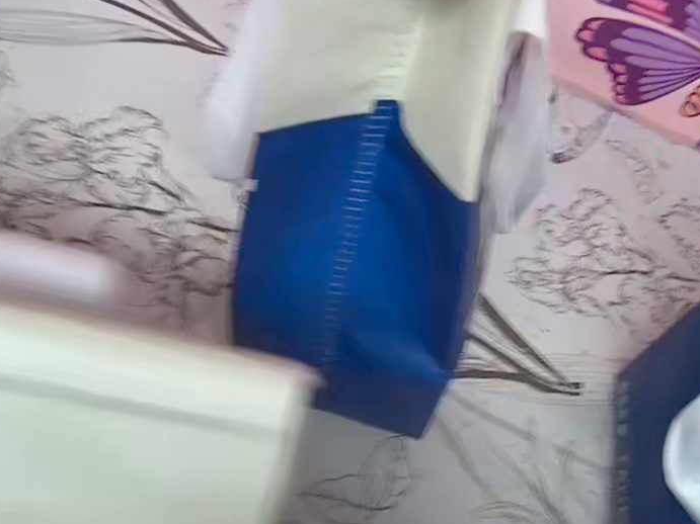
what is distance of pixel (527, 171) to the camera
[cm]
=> 26.6 centimeters.
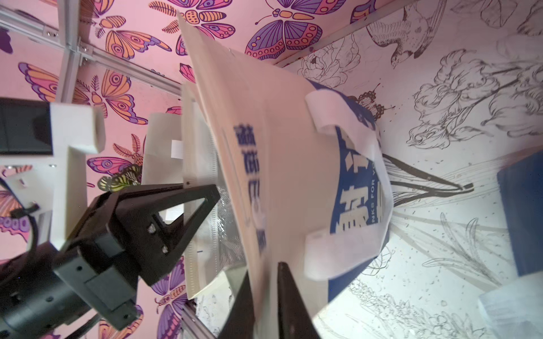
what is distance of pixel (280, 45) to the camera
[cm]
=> 47.0 centimeters.
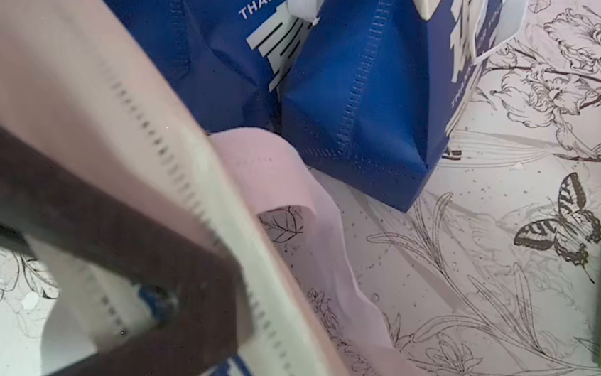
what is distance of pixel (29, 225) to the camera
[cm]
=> 6.3 centimeters.
